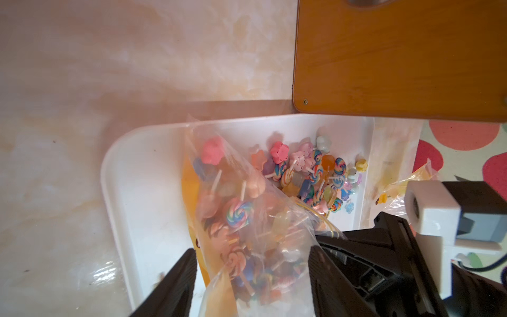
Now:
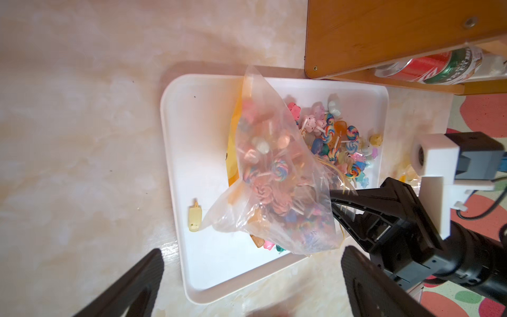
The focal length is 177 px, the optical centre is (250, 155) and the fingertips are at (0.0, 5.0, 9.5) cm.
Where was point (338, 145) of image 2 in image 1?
[324, 185]
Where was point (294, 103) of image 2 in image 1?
[281, 142]
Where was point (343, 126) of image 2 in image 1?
[331, 160]
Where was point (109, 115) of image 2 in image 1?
[14, 194]
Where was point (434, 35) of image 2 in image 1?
[461, 102]
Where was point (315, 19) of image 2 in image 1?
[305, 44]
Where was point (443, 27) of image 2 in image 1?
[473, 95]
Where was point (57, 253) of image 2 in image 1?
out of view
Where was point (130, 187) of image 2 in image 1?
[62, 282]
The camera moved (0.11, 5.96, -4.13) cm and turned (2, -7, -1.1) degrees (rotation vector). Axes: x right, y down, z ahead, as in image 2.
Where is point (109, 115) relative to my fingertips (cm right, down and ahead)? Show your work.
In image 1: (14, 194)
Lens distortion: small
With the camera's turn undone = (14, 194) rotated by (-2, 7, 1.1) degrees = (64, 191)
Shift in y = 191 − 115 = 76 px
Pixels from centre = 191 − 155 = 36 px
Depth = (focal length × move down − pixels from centre × move ahead) ÷ shift = (177 × 5.96 − 36 × (-4.13)) ÷ 76 = (1054.92 − (-148.68)) ÷ 76 = 1203.6 ÷ 76 = 15.8 cm
Right of the camera ≈ -12.6 cm
Down from the camera ≈ -3.3 cm
Offset = (right, down, depth) − fingertips = (-12.6, -3.3, 15.8) − (0.0, 5.0, 9.5) = (-12.6, -8.3, 6.3) cm
Between the fingers? no
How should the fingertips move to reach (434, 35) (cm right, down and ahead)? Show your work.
In image 1: (461, 102)
Lens distortion: small
With the camera's turn undone = (461, 102) rotated by (-2, 7, 1.1) degrees = (521, 105)
Shift in x = 521 − 434 = 87 px
Pixels from centre = 521 − 250 = 271 px
Depth = (focal length × move right − pixels from centre × move ahead) ÷ shift = (177 × 0.11 − 271 × (-4.13)) ÷ 87 = (19.47 − (-1119.23)) ÷ 87 = 1138.7 ÷ 87 = 13.1 cm
Right of the camera ≈ 13.7 cm
Down from the camera ≈ -8.3 cm
Offset = (right, down, depth) − fingertips = (13.7, -8.3, 13.1) − (0.0, 5.0, 9.5) = (13.7, -13.3, 3.6) cm
Between the fingers? no
